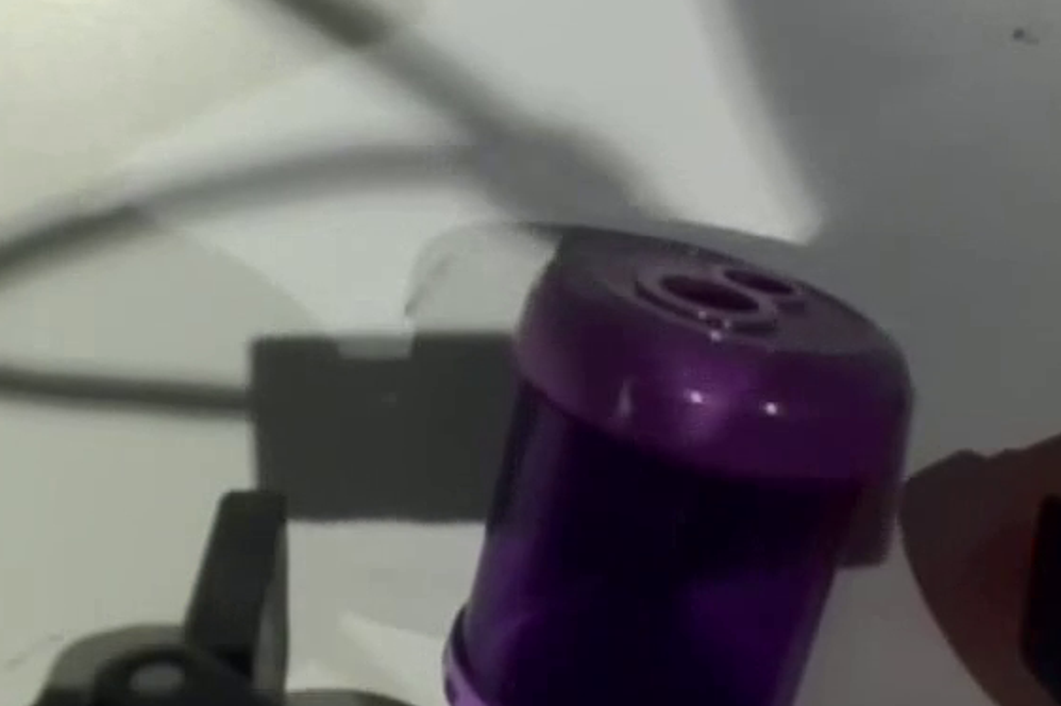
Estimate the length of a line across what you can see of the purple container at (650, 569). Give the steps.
Physical size ≈ 4.2 cm
Opposite edges: (492, 497), (837, 572)
Size in pixels = sqrt((837 - 492)^2 + (572 - 497)^2) = 353 px
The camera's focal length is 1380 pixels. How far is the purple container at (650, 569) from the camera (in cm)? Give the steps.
Distance = focal length * physical size / size in pixels = 1380 * 4.2 / 353 = 16.4 cm
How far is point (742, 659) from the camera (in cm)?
16.5
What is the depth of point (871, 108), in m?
0.181
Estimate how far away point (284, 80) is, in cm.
18.1
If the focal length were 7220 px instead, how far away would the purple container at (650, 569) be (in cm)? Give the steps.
Distance = focal length * physical size / size in pixels = 7220 * 4.2 / 353 = 85.9 cm
